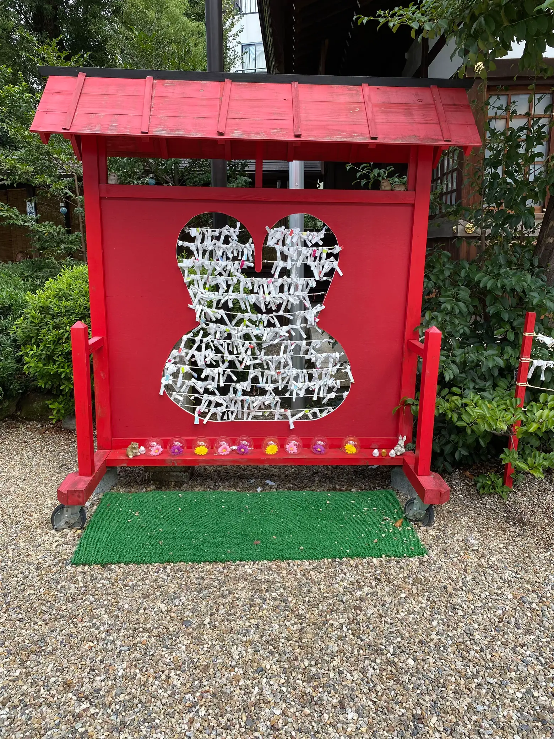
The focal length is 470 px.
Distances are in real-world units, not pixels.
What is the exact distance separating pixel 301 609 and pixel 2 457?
2.69 meters

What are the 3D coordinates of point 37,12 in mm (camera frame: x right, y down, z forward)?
(-4893, -7269, 9523)

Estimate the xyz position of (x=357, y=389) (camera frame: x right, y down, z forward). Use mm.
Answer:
(497, 122, 2887)

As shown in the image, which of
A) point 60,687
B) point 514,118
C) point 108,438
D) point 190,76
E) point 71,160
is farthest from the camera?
point 71,160

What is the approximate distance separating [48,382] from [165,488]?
1478 mm

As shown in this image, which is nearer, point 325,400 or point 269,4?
point 325,400

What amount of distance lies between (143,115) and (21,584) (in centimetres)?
230

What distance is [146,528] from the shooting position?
8.34 feet

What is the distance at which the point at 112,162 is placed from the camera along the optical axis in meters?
6.49

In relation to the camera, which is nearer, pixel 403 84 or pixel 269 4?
pixel 403 84

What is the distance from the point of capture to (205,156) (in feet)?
9.77

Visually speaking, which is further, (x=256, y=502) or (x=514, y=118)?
(x=514, y=118)

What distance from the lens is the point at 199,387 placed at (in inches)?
113

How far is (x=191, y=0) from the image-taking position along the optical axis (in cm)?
1105

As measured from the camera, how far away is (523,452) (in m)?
2.84

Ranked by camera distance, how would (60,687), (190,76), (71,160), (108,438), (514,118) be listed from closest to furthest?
(60,687)
(190,76)
(108,438)
(514,118)
(71,160)

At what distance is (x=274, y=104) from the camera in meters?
2.38

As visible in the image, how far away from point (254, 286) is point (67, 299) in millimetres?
1823

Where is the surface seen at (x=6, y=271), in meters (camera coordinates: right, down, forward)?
(-3.38, -1.22, 5.84)

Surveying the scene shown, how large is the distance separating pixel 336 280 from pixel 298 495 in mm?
1329

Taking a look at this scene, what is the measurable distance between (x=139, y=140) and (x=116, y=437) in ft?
5.71

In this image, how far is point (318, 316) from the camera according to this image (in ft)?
9.21

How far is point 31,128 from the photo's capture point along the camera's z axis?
2.17 m
